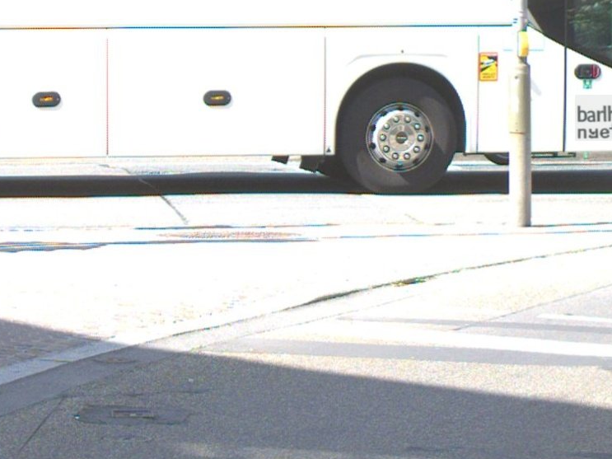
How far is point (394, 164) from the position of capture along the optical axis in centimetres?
2464

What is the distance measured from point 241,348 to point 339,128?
1032 centimetres

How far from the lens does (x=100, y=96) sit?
947 inches

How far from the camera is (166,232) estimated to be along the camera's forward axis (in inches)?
830

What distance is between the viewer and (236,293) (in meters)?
16.1

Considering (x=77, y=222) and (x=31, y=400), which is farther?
(x=77, y=222)

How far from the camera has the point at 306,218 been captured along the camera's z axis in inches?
877

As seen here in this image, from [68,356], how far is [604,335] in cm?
318

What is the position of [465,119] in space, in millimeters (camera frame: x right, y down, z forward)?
(1394, -954, 24646)

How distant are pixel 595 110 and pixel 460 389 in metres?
12.2

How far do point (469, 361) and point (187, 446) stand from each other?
3.16 meters

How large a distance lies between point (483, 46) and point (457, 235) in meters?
4.61

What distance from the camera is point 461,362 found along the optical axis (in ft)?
45.4

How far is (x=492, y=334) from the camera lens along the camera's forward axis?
15.1 m

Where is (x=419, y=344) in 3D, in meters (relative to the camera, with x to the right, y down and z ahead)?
(0.58, 0.58, 14.51)

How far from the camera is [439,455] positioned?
431 inches

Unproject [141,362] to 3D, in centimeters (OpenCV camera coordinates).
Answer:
(-79, 63, 1356)

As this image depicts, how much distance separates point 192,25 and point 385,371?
1105cm

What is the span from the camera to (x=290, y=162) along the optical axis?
84.7 feet

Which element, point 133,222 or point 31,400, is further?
point 133,222
